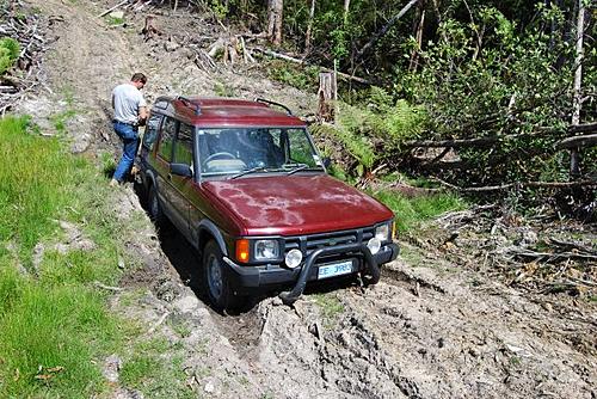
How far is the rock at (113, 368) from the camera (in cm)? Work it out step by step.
Endpoints: (112, 354), (113, 382)
Real size ≈ 20.9 cm
Size in pixels = √((113 − 112)² + (382 − 354)²) = 28 px
Focal length ≈ 540 px
Distance from the camera = focal length × real size ÷ size in pixels = 540 × 20.9 ÷ 28 = 403.1 cm
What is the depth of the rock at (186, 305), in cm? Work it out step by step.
Endpoints: (175, 309), (198, 299)
Real size ≈ 23.2 cm
Size in pixels = √((198 − 175)² + (309 − 299)²) = 25 px
Distance from the camera = focal length × real size ÷ size in pixels = 540 × 23.2 ÷ 25 = 501.1 cm
